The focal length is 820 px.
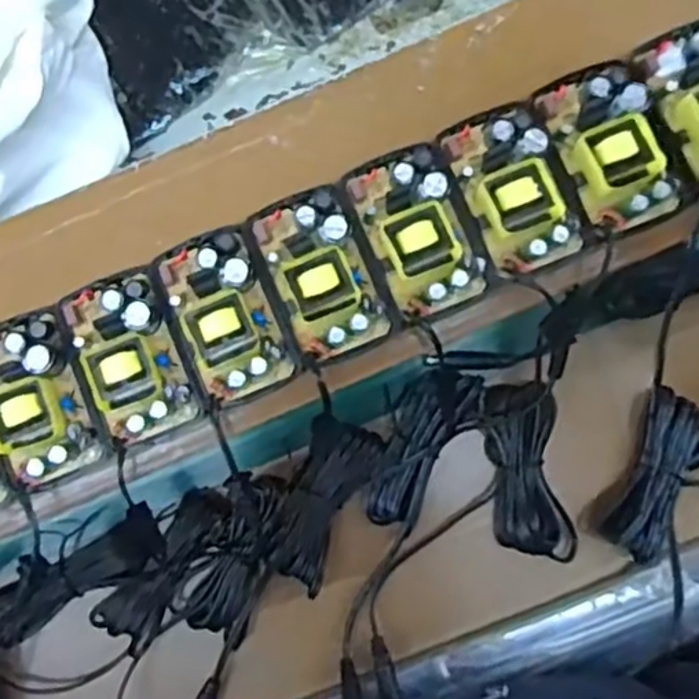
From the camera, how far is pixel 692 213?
339 millimetres

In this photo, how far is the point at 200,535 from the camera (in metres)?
0.370

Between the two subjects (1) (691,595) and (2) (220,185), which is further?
(1) (691,595)

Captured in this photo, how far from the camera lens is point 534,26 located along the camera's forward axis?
355mm

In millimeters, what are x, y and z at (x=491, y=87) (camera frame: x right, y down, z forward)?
(61, -114, 354)

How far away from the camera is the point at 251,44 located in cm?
39.4

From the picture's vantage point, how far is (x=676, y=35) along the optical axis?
34.3 centimetres

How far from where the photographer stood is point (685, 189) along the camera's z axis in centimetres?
34.3

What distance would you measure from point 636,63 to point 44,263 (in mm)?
260

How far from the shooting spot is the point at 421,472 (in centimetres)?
37.4

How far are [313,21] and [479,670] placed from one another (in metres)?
0.308

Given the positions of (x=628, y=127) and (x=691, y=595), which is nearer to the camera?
(x=628, y=127)

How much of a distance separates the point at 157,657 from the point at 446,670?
0.133 metres

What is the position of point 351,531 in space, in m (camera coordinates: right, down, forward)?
(0.000, 0.083, 0.388)

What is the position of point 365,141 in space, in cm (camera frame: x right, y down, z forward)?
(0.6, -9.0, 34.6)

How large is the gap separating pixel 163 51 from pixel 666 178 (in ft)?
0.781

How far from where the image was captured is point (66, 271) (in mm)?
335

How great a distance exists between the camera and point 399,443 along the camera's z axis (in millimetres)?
381

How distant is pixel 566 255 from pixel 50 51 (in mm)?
232

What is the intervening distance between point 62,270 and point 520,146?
194 millimetres
